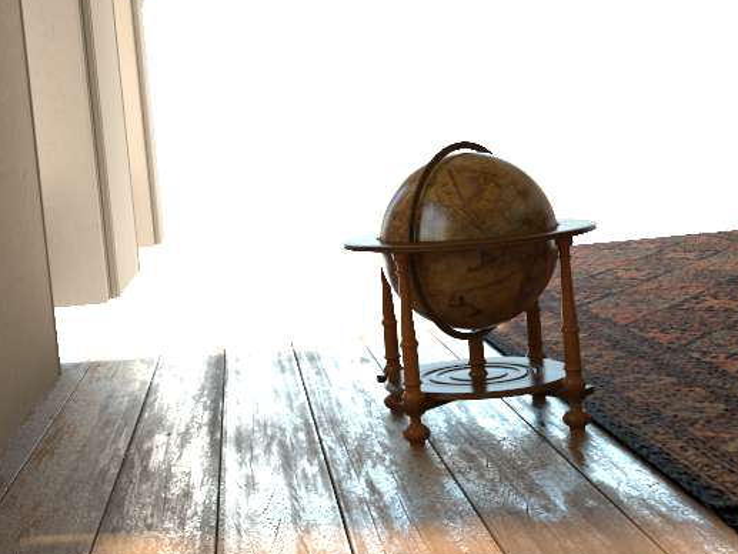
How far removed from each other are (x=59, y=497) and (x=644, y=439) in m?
2.69

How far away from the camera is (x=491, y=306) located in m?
6.29

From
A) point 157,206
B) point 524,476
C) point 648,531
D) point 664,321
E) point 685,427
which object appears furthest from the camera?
point 157,206

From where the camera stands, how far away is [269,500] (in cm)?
544

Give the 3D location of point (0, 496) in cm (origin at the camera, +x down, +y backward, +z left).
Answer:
(103, -580, 172)

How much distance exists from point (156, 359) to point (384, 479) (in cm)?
410

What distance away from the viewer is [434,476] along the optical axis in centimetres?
567

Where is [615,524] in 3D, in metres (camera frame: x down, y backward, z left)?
(0.92, -4.83, -0.90)

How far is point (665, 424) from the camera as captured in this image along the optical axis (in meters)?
6.19

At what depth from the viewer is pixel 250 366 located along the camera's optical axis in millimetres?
8798

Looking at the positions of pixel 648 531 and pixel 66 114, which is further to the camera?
pixel 66 114

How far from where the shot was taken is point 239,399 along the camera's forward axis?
302 inches

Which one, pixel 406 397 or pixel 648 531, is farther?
pixel 406 397

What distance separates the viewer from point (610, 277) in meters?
11.9

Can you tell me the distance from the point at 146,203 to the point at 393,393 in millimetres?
15216

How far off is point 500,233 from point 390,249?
529 mm

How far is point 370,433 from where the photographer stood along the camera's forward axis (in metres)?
6.57

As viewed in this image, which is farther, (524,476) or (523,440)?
(523,440)

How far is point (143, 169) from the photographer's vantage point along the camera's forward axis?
68.9 ft

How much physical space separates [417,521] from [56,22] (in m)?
9.44

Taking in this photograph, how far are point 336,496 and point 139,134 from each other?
1623 cm

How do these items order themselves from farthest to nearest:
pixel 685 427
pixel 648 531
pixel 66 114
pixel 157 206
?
pixel 157 206 > pixel 66 114 > pixel 685 427 > pixel 648 531

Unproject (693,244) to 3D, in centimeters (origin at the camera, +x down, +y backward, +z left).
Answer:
(-35, -1408, -345)
